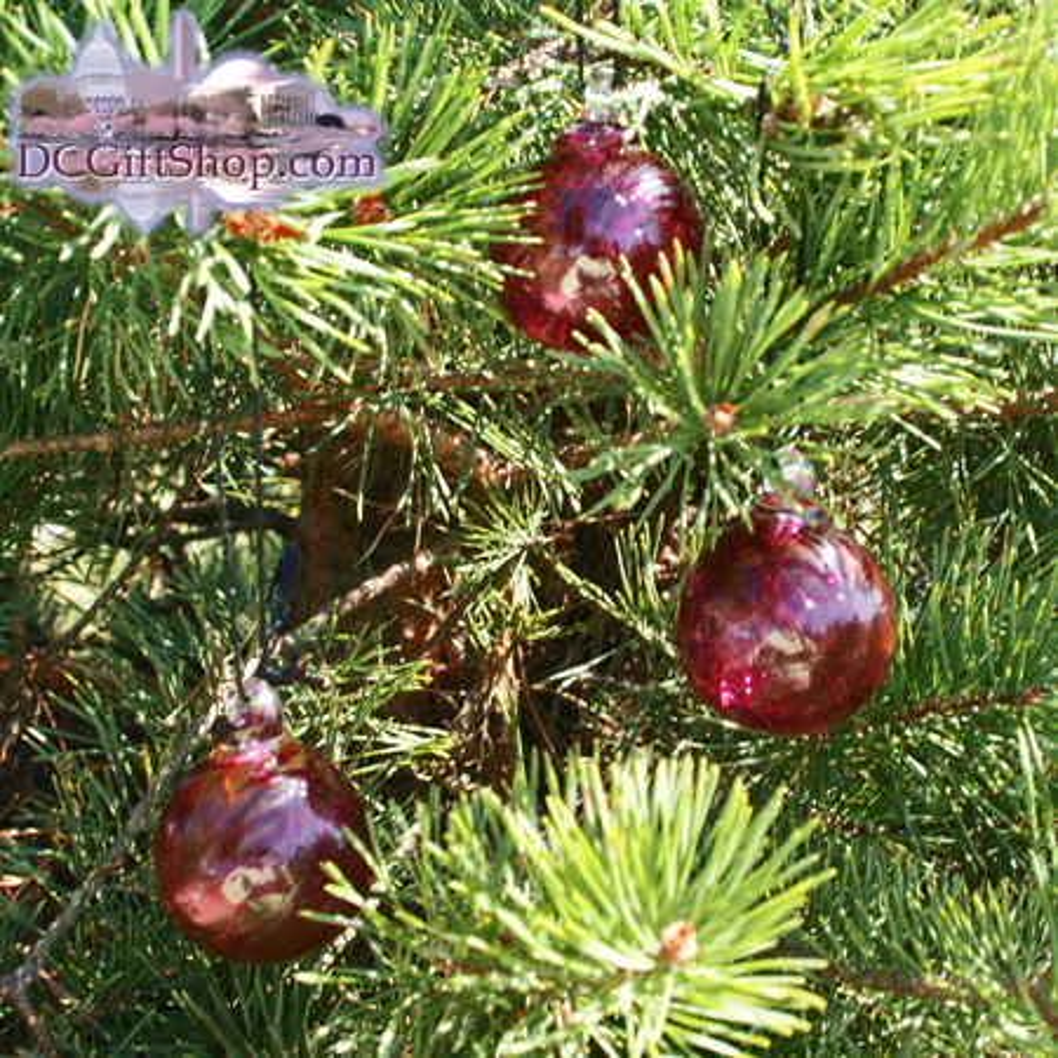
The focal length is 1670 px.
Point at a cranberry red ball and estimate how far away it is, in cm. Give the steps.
Pixel: (593, 236)
Edge pixels: (534, 339), (640, 149)
Size in the image = sqrt((640 - 534)^2 + (339 - 149)^2) = 218 px
True size ≈ 4.2 cm
Depth = focal length * true size / size in the image = 1670 * 4.2 / 218 = 32.2 cm
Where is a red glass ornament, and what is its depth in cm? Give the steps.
Pixel: (259, 842)
Edge pixels: (248, 962), (273, 692)
Size in the image = sqrt((273 - 248)^2 + (962 - 692)^2) = 271 px
True size ≈ 5.3 cm
Depth = focal length * true size / size in the image = 1670 * 5.3 / 271 = 32.7 cm
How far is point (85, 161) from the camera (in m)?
0.306
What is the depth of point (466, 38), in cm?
37.7
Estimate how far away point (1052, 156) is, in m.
0.300
